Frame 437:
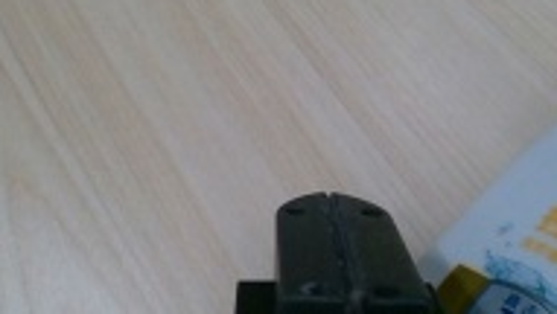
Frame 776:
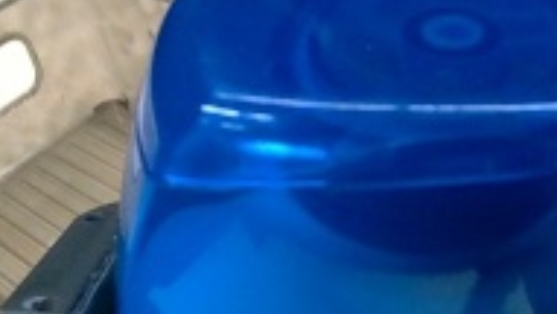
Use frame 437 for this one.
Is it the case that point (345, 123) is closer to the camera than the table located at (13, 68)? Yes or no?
Yes
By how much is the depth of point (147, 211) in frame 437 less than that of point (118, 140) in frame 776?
167 mm
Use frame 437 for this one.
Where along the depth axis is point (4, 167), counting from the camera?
161 mm
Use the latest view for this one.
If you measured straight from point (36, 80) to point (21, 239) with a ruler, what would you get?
78 mm
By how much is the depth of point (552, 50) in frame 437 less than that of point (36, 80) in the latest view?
152 mm
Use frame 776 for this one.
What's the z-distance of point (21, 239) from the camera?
273 mm
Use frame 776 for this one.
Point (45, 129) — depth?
313 mm
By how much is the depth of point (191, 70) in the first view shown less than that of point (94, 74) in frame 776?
158 mm
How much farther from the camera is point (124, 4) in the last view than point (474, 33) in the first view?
132 mm
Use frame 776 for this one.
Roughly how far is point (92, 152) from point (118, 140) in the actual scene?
14 mm
